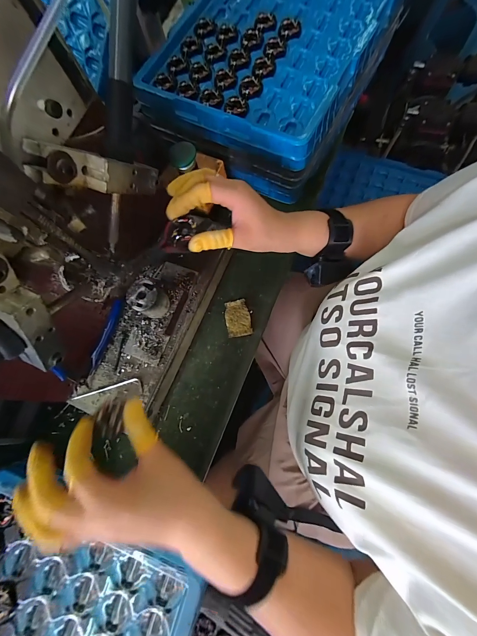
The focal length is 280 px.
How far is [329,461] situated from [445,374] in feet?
0.40

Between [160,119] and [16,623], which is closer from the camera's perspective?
[16,623]

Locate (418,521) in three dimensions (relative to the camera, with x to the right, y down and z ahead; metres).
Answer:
(0.117, 0.133, 0.180)

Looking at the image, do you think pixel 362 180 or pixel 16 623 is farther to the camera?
pixel 362 180

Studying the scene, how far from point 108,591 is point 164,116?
0.59 meters

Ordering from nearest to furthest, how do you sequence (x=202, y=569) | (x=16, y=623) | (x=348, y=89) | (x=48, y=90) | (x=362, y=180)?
1. (x=48, y=90)
2. (x=202, y=569)
3. (x=16, y=623)
4. (x=348, y=89)
5. (x=362, y=180)

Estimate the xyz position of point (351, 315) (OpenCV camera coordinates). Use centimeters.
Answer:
(11.5, -0.3, 28.2)

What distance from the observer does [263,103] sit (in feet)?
1.22

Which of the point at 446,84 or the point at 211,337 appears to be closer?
the point at 211,337

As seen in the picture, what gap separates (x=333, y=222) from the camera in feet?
1.12

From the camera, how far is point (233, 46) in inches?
15.70

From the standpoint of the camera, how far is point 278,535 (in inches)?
10.08

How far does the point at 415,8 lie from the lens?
37.68 inches

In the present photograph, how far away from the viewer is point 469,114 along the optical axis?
666 mm

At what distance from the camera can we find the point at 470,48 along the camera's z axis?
38.82 inches

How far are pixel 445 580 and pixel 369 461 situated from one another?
71 mm

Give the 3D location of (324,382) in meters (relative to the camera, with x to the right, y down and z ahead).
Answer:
(0.090, 0.068, 0.291)

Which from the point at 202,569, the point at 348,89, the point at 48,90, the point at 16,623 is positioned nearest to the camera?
the point at 48,90

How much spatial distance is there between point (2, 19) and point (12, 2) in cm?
1.1

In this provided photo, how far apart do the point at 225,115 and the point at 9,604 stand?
0.60 m

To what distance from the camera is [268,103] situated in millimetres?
373

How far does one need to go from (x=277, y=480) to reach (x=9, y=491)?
0.40 meters

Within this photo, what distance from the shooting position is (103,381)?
348 mm
